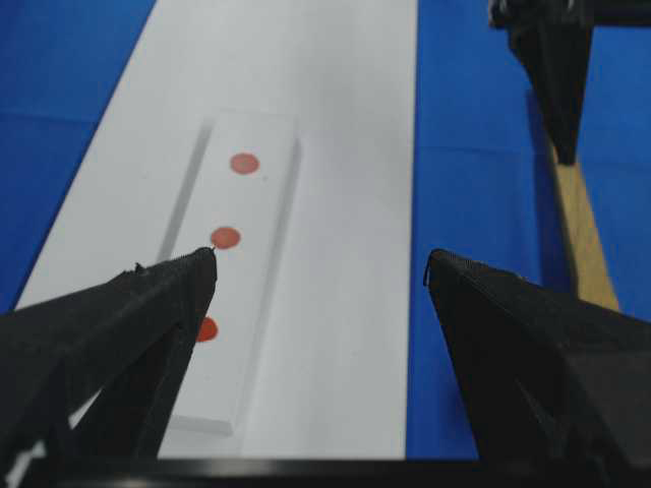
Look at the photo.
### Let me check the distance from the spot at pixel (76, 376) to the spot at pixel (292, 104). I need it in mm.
414mm

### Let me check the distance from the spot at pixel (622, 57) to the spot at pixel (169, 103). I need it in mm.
373mm

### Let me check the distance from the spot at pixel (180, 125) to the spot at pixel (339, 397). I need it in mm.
236mm

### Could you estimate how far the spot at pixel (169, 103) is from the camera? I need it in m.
0.487m

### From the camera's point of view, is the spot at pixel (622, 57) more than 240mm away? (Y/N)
Y

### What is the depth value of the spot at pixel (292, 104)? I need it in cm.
49.0cm

